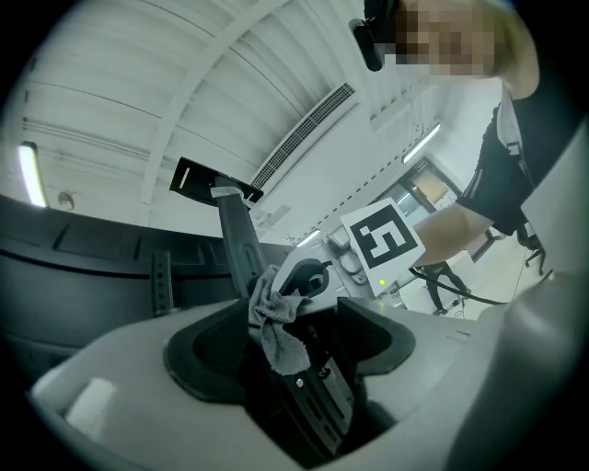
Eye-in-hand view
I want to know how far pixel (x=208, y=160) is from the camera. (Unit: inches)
46.6 in
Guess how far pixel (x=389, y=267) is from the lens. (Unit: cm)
11.6 cm
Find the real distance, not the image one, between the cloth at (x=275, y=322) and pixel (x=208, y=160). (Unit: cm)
157.5 cm
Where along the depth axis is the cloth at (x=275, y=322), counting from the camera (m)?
0.139 m
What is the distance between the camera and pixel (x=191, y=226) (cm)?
172.7 cm
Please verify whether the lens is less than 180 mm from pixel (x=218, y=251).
No
